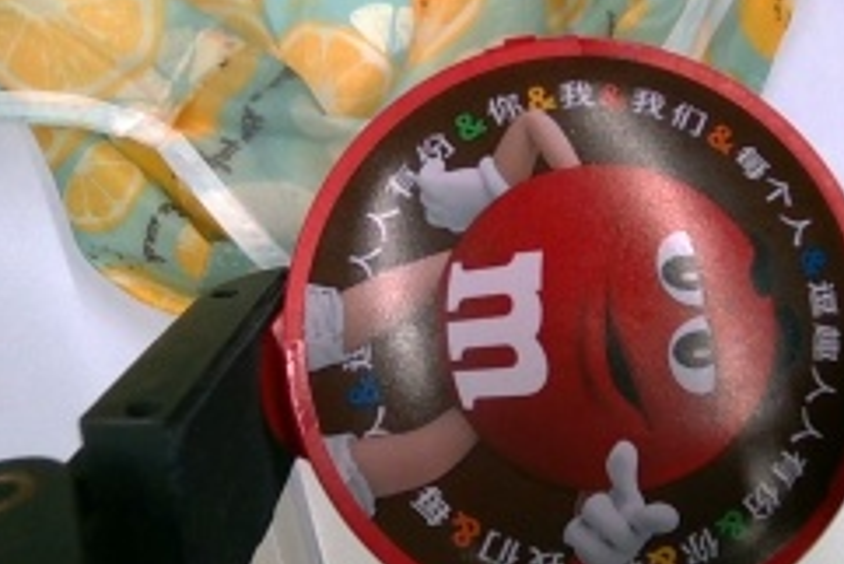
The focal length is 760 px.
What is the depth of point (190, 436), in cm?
6.6
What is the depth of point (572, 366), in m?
0.08
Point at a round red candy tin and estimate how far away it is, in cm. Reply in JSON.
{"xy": [583, 324], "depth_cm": 8.2}
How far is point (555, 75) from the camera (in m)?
0.08
